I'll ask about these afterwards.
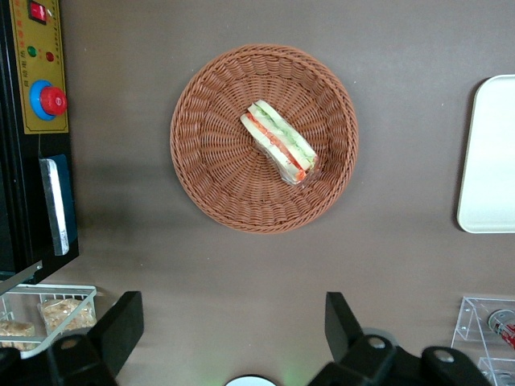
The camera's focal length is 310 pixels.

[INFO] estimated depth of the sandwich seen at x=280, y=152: 43.8 centimeters
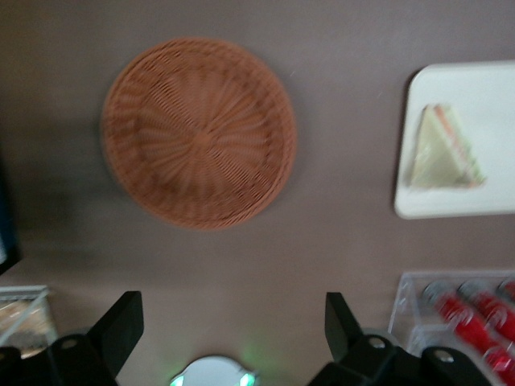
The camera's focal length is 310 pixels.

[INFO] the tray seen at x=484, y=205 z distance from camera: 59.3 centimeters
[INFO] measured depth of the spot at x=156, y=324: 67.5 centimeters
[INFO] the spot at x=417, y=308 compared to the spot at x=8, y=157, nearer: the spot at x=8, y=157
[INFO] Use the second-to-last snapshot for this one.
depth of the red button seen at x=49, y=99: 46.0 centimeters
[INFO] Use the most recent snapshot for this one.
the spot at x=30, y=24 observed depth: 45.9 centimeters
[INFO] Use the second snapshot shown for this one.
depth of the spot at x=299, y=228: 60.1 centimeters
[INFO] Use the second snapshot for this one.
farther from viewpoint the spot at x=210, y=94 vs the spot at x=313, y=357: the spot at x=313, y=357
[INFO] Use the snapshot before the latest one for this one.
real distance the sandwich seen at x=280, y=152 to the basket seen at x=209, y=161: 15.4 centimeters
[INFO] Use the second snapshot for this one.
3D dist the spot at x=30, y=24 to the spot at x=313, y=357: 82.6 centimeters
